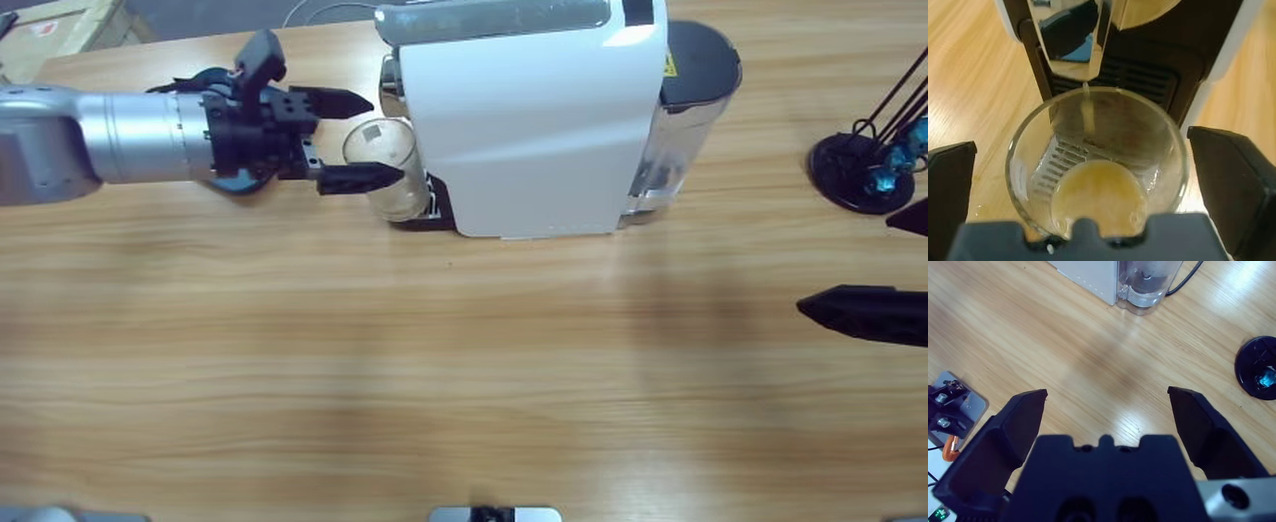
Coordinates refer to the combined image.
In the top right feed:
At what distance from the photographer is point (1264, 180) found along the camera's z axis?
0.08 m

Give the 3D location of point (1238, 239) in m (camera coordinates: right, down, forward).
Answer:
(0.042, 0.034, 0.085)

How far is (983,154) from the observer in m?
0.23

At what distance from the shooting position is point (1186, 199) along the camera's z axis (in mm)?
210

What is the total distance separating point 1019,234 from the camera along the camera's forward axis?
53 millimetres

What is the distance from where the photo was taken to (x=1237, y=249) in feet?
0.28

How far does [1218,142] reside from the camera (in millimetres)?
101

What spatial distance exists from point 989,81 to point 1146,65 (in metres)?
0.20

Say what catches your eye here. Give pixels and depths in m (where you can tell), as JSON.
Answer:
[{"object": "spout", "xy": [1072, 26], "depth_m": 0.083}, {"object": "glass cup", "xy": [1099, 166]}]

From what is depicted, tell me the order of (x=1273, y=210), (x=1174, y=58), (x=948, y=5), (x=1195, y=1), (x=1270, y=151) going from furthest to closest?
(x=948, y=5) → (x=1270, y=151) → (x=1174, y=58) → (x=1195, y=1) → (x=1273, y=210)

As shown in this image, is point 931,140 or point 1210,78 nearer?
point 1210,78

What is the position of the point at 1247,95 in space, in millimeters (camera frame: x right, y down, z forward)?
(131, -30, 263)

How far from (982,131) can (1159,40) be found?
18.7cm

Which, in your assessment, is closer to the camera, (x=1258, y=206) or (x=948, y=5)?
(x=1258, y=206)

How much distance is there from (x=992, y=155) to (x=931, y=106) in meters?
0.09

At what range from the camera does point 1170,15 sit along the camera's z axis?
10.6 centimetres

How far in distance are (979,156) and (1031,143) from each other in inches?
5.55

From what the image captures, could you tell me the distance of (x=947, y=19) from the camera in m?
0.33
